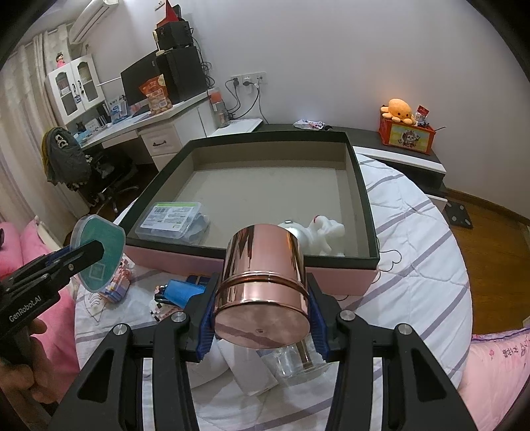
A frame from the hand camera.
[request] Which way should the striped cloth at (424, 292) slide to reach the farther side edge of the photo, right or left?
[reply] left
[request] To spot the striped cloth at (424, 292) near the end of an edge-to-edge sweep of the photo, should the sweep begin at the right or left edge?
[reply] left
